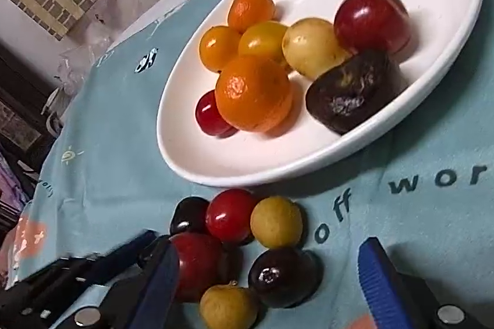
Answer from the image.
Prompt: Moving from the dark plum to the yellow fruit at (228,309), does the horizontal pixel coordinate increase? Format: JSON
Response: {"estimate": "no"}

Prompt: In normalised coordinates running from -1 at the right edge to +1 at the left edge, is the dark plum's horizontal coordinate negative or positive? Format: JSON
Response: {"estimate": "negative"}

